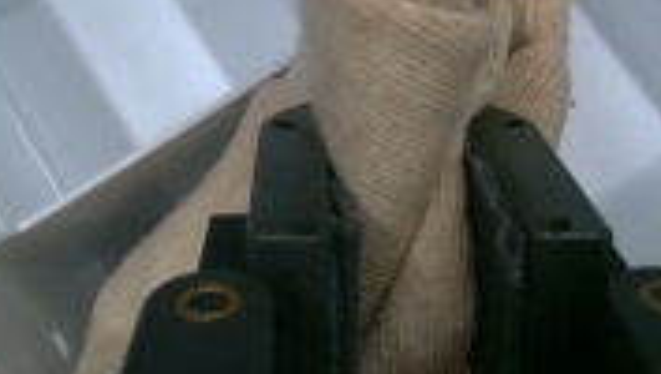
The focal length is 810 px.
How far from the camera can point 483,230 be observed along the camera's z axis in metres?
0.084

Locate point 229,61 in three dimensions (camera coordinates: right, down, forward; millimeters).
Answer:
(-24, -30, 189)

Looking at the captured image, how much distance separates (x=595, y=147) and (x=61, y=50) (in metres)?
0.127

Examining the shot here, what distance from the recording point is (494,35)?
0.085m

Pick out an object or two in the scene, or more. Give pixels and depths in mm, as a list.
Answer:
- rolled beige sock (408, 39): 80 mm

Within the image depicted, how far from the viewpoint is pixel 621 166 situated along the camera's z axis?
0.621 ft

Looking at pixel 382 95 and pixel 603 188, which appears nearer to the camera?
pixel 382 95

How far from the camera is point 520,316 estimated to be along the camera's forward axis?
0.074 meters

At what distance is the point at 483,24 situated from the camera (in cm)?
8.1

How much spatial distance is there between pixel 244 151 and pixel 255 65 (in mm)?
86

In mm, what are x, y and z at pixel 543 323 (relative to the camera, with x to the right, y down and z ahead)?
(19, 12, 74)

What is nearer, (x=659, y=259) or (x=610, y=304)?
(x=610, y=304)

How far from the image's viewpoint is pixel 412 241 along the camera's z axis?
0.290 ft

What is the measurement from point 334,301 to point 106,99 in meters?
0.126

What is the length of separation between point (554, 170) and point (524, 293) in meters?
0.016

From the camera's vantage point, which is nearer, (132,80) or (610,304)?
(610,304)

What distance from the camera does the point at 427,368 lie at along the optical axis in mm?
88

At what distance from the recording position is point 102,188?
0.131 metres
